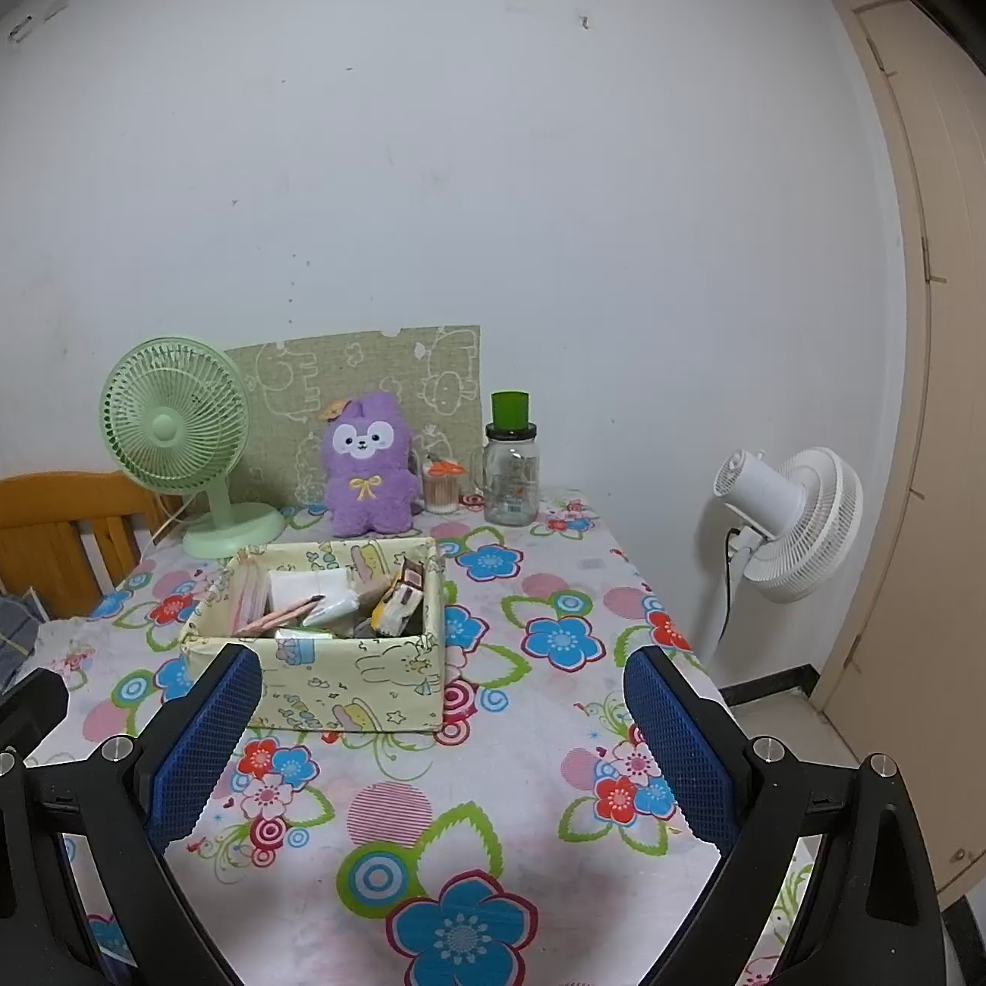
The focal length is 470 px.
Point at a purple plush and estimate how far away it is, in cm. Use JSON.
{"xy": [371, 491], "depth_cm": 65.6}
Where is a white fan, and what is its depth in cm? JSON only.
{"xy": [801, 511], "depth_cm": 61.4}
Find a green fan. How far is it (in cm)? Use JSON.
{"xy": [173, 402], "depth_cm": 50.1}
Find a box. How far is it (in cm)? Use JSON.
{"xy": [388, 682], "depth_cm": 31.6}
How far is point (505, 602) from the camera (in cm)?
50.3
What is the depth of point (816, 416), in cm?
76.1
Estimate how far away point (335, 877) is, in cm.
22.7
